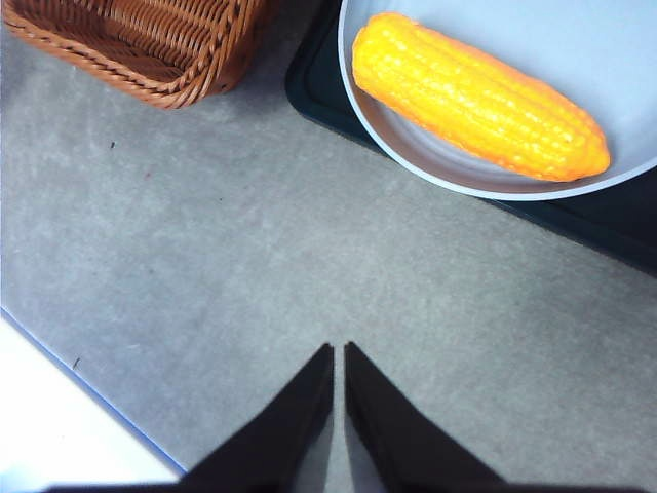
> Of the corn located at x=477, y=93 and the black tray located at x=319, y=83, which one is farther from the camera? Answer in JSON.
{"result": "black tray"}
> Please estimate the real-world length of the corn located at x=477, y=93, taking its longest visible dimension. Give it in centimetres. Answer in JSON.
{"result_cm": 13.4}
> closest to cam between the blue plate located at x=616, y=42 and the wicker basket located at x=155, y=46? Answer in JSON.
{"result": "blue plate"}
